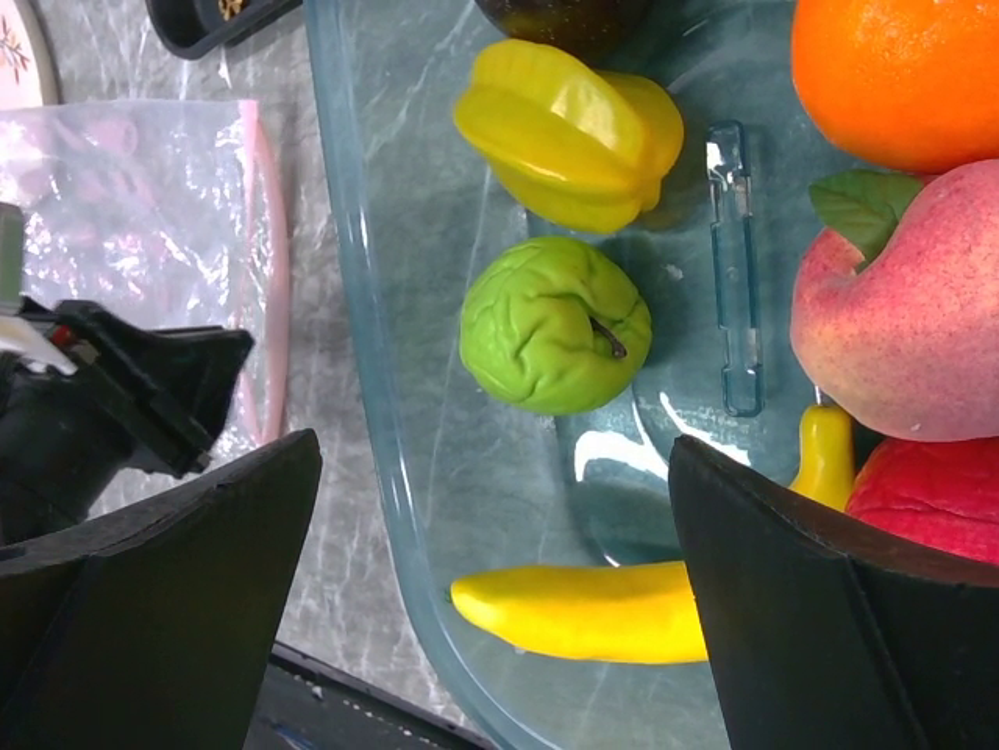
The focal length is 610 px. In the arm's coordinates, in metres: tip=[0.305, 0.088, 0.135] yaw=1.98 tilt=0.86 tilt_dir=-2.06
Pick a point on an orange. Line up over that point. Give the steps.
Orange: pixel (896, 77)
Where the gripper would land: (681, 357)
Offset right in the image ≈ 0.070 m
Offset up in the image ≈ 0.085 m
Image right, in the arm's axes = (cos(yaw), sin(yaw)) = (cos(1.98), sin(1.98)) = (-0.398, 0.917)
Image up, in the arm's axes = (-sin(yaw), cos(yaw)) = (-0.917, -0.398)
Move = offset right * image right + offset up * image up = 0.070 * (-0.398, 0.917) + 0.085 * (-0.917, -0.398) = (-0.106, 0.030) m
New position = tip + move = (0.305, 0.088) + (-0.106, 0.030) = (0.199, 0.118) m
Distance to move = sqrt((-0.106)^2 + 0.030^2) = 0.110 m
Lined up before the move (within 0.02 m)? 0.110 >= 0.02, so no
